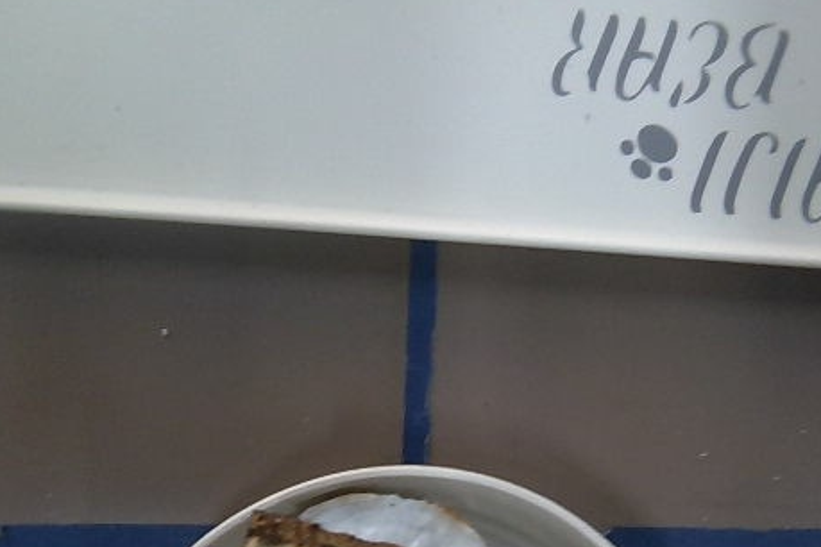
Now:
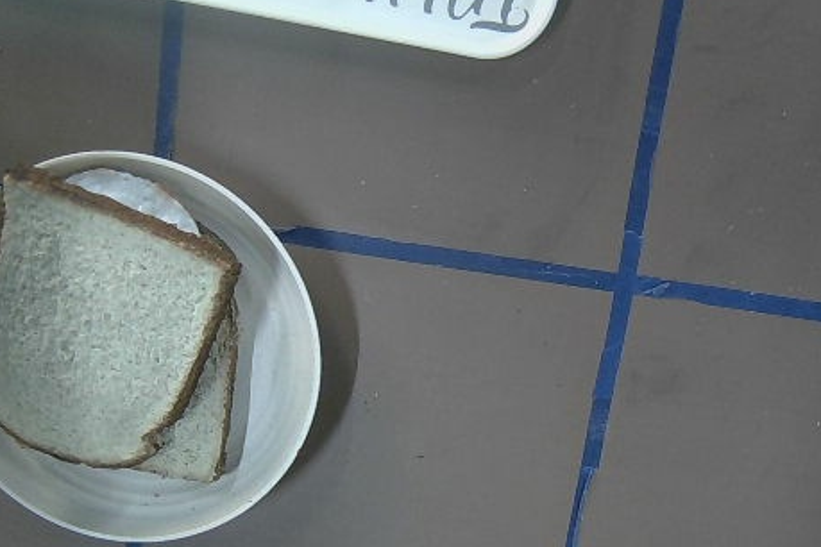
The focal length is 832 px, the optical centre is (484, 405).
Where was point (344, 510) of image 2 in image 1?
out of view
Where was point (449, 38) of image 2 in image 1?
[807, 248]
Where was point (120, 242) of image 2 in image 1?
out of view
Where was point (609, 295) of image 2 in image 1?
out of view
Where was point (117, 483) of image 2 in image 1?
out of view
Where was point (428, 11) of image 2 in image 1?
[775, 216]
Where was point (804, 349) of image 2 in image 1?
out of view
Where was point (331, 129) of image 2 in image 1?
[654, 388]
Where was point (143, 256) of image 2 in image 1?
out of view
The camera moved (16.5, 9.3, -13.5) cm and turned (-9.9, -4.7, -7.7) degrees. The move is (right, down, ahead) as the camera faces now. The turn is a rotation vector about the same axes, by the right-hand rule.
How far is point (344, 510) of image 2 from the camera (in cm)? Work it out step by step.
Same point in image 1: out of view, so can't triangulate
Depth: about 46.2 cm
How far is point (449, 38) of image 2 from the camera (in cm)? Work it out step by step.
Same point in image 1: (807, 248)
Lens distortion: small
With the camera's turn undone = (807, 248) rotated by (9.9, 4.7, 7.7) degrees = (936, 138)
Parallax in x = 936 - 449 = 487 px
Pixels from centre = 936 - 484 = 452 px
Depth = (focal length * move right - pixels from centre * move ahead) / parallax = (832 * 16.5 - 452 * (-13.5)) / 487 = (13728 - (-6102)) / 487 = 19830 / 487 = 40.7 cm
